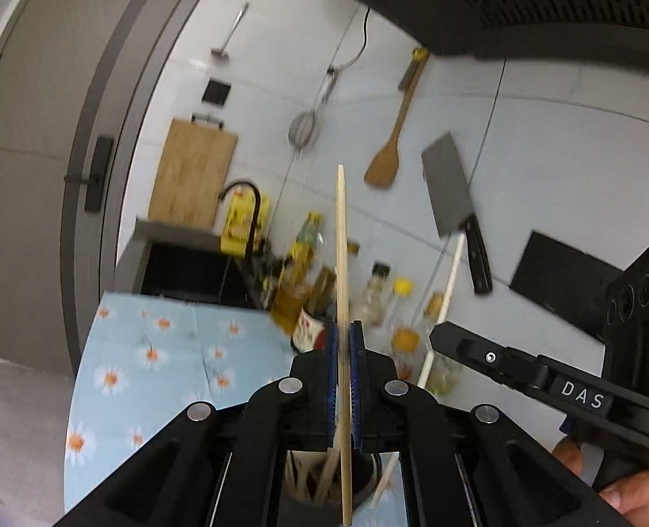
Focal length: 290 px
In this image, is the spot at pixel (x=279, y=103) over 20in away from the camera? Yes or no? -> Yes
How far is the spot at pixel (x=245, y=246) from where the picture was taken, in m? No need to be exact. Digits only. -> 1.04
